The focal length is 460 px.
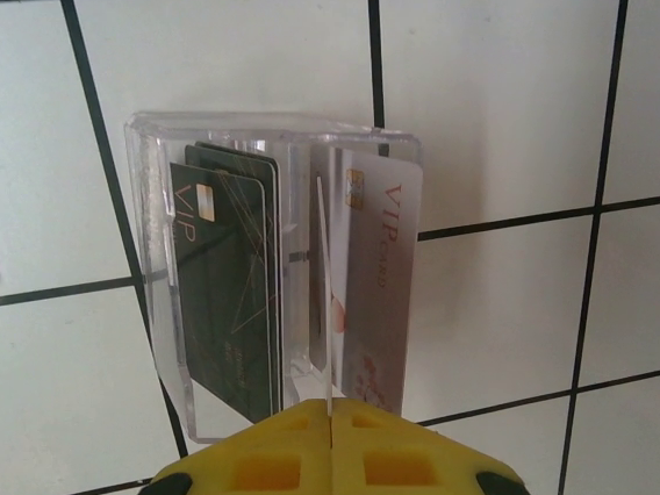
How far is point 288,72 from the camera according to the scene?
0.535ft

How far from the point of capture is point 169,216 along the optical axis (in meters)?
0.166

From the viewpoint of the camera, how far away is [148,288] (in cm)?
17.8

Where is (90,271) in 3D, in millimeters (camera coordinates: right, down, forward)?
(-91, 9, 172)

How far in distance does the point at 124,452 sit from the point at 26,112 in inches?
5.76

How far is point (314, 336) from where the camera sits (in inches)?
7.12

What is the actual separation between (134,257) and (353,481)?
0.140 meters

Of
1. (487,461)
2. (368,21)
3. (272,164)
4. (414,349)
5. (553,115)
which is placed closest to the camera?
(487,461)

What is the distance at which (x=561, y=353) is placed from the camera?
232 mm

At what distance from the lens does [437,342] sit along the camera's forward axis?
215 millimetres

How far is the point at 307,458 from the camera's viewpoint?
67mm

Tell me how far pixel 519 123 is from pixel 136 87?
14.6 cm

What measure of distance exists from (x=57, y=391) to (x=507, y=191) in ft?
0.675

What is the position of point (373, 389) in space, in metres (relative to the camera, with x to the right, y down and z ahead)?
(0.014, 0.046, 0.146)

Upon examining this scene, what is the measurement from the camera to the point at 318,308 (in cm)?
17.5

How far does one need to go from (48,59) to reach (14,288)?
8.4 cm

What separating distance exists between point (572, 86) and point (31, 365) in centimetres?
24.4

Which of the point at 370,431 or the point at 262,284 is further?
the point at 262,284

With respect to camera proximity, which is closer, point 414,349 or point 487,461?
point 487,461

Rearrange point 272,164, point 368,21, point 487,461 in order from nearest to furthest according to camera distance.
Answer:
point 487,461
point 272,164
point 368,21

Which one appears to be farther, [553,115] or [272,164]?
[553,115]

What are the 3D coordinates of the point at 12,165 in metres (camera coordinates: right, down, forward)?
(-0.109, -0.028, 0.155)

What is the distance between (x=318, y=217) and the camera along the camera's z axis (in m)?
0.160
